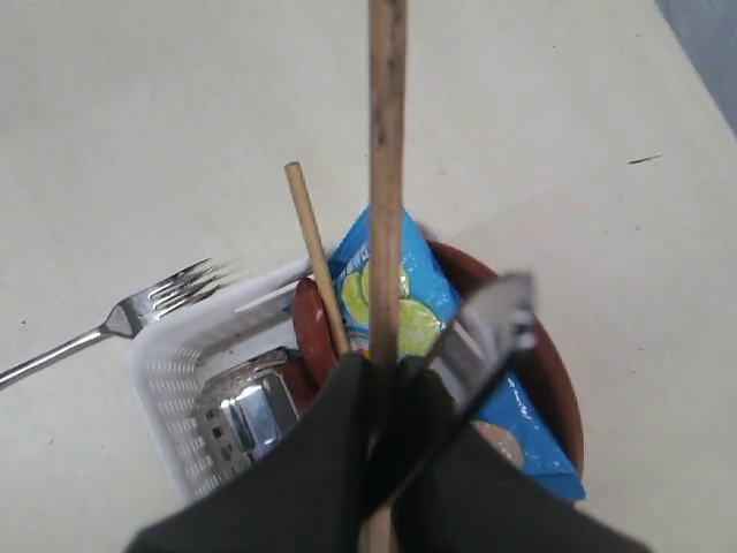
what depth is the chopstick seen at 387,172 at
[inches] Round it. It's about 4 in away.
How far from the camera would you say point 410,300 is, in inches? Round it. Maybe 9 in.
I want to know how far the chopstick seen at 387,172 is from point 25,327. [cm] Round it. Close to 30 cm.
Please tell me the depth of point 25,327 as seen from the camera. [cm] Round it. It's 32 cm away.
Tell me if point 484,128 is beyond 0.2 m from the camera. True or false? true
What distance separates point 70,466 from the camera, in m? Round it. The camera is 0.31 m from point 70,466.
